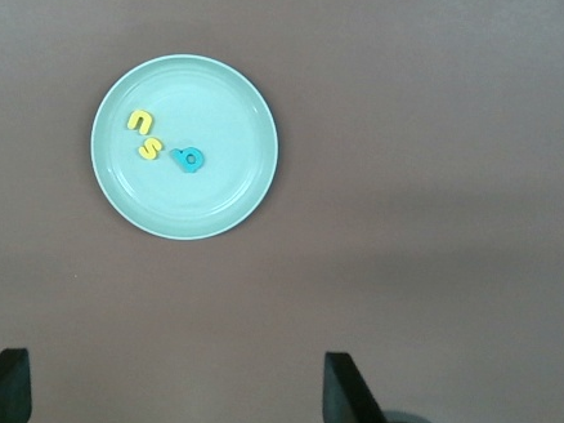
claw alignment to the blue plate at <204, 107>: Right: 0.3 centimeters / up: 9.5 centimeters
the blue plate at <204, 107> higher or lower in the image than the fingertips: Higher
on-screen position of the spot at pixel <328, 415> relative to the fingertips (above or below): Below
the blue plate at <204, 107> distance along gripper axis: 38.7 centimeters
